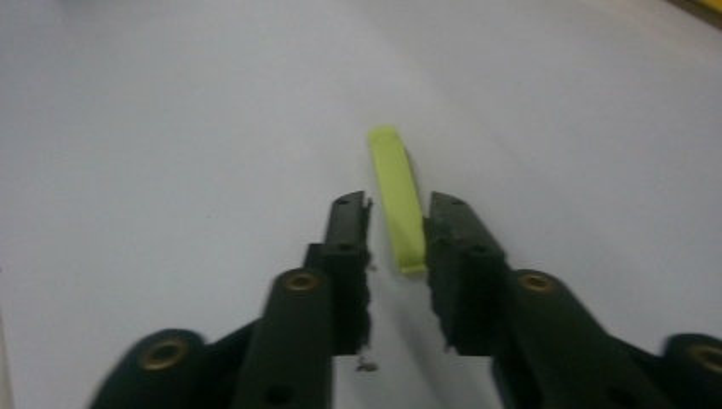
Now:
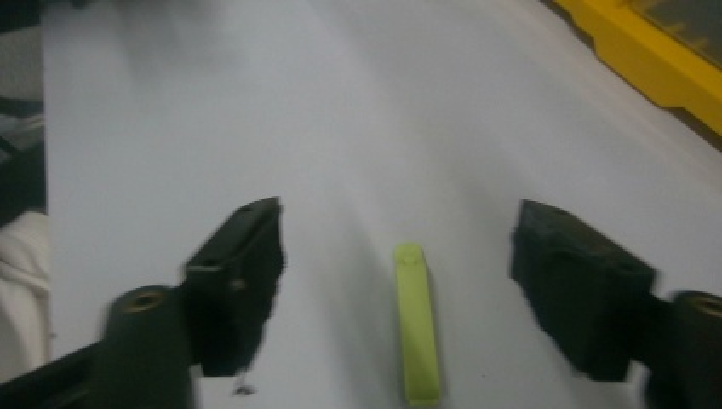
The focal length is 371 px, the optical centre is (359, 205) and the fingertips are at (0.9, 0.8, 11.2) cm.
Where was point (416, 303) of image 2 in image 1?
[396, 181]
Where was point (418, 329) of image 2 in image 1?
[399, 207]
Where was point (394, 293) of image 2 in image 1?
[374, 176]
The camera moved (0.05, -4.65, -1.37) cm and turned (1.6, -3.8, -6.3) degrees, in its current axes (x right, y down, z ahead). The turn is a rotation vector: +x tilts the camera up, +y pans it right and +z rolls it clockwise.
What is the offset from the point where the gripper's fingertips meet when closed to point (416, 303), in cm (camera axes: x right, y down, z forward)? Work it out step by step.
Match in image 1: (396, 181)
Lens distortion: small
Without the rotation = (396, 181) rotated by (-1.6, 3.8, 6.3) degrees = (423, 197)
Disparity in y = 197 - 303 = -106 px
Pixels from centre = 197 - 205 = -8 px
Depth = (focal length * move down - pixels from centre * move ahead) / disparity = (371 * (-4.65) - (-8) * (-1.37)) / (-106) = (-1725.15 - 10.96) / (-106) = -1736.11 / (-106) = 16.4 cm
Right of the camera = (x - centre x) * depth / focal length = (416 - 359) * 16.4 / 371 = 2.5 cm
Down from the camera = (y - centre y) * depth / focal length = (303 - 205) * 16.4 / 371 = 4.3 cm
Offset = (right, down, depth) - fingertips = (2.5, 4.3, 16.4) - (0.9, 0.8, 11.2) = (1.6, 3.5, 5.2) cm
Between the fingers? no
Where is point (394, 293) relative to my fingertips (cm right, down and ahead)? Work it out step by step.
Match in image 1: (374, 176)
Lens distortion: small
Without the rotation = (374, 176) rotated by (-1.6, 3.8, 6.3) degrees = (401, 189)
Disparity in y = 189 - 293 = -104 px
Pixels from centre = 189 - 205 = -16 px
Depth = (focal length * move down - pixels from centre * move ahead) / disparity = (371 * (-4.65) - (-16) * (-1.37)) / (-104) = (-1725.15 - 21.92) / (-104) = -1747.07 / (-104) = 16.8 cm
Right of the camera = (x - centre x) * depth / focal length = (394 - 359) * 16.8 / 371 = 1.6 cm
Down from the camera = (y - centre y) * depth / focal length = (293 - 205) * 16.8 / 371 = 4.0 cm
Offset = (right, down, depth) - fingertips = (1.6, 4.0, 16.8) - (0.9, 0.8, 11.2) = (0.7, 3.2, 5.6) cm
Between the fingers? no
